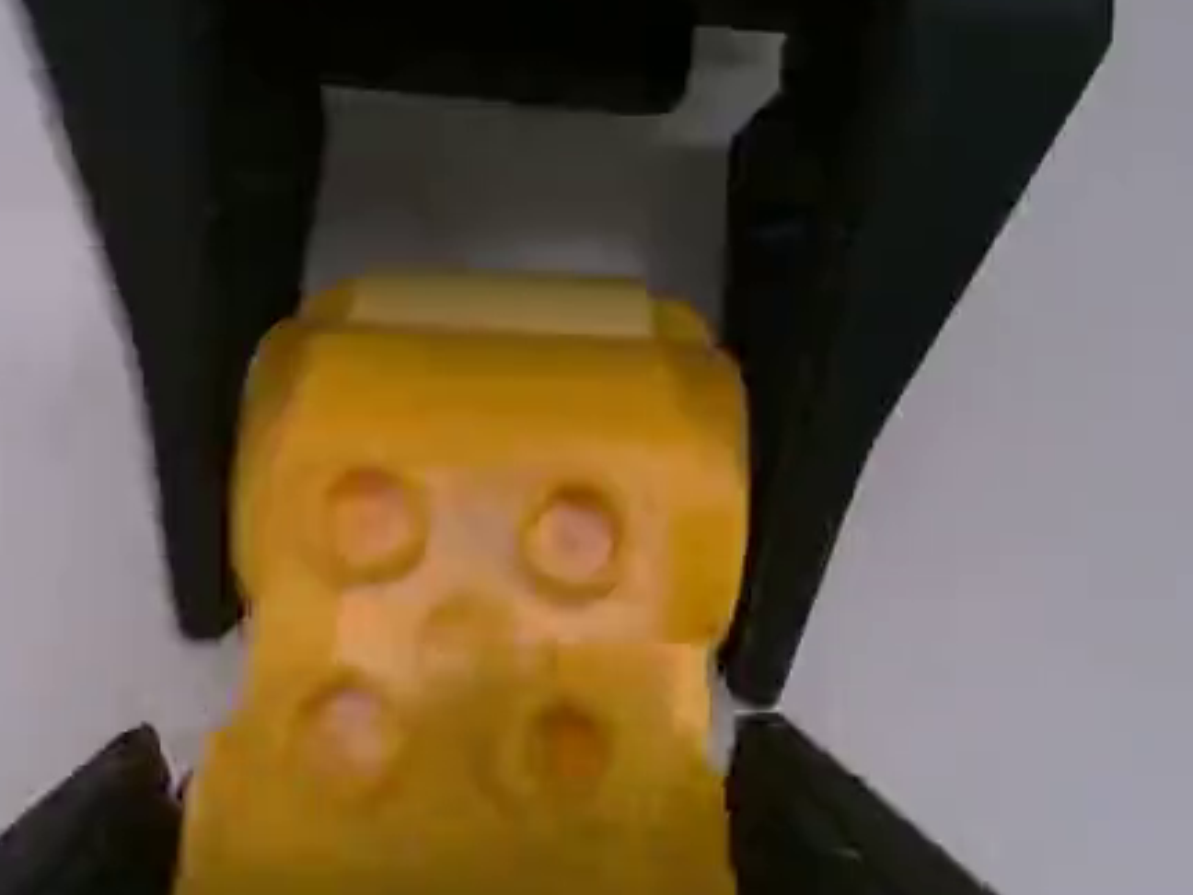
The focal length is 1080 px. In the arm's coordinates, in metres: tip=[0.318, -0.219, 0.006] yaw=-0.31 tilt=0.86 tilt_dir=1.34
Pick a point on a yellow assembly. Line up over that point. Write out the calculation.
Yellow assembly: at (468, 672)
Where the gripper would land: (455, 781)
Error right in the picture ≈ 0.001 m
Error up in the picture ≈ 0.010 m
Picture right, in the arm's axes = (cos(yaw), sin(yaw)) = (cos(-0.31), sin(-0.31)) = (0.952, -0.305)
Picture up, in the arm's axes = (-sin(yaw), cos(yaw)) = (0.305, 0.952)
Move = error right × picture right + error up × picture up = 0.001 × (0.952, -0.305) + 0.010 × (0.305, 0.952) = (0.004, 0.009) m
Goal = tip + move = (0.318, -0.219) + (0.004, 0.009) = (0.322, -0.210) m
Length of the move = √(0.004² + 0.009²) = 0.010 m
Lined up before the move (within 0.02 m)? 0.010 < 0.02, so yes
